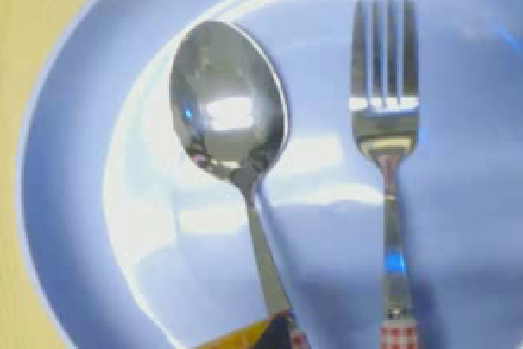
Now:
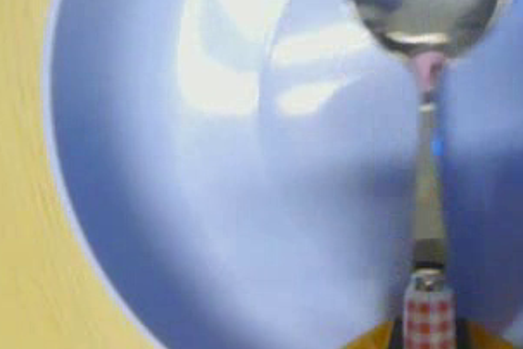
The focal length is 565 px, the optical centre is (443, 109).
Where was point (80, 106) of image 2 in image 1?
[53, 189]
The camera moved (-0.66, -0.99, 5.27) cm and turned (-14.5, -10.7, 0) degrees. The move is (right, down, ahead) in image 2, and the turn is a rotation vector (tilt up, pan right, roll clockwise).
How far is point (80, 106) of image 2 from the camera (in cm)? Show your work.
Match in image 1: (53, 189)
Lens distortion: too large to triangulate
Depth by eye ≈ 11.4 cm
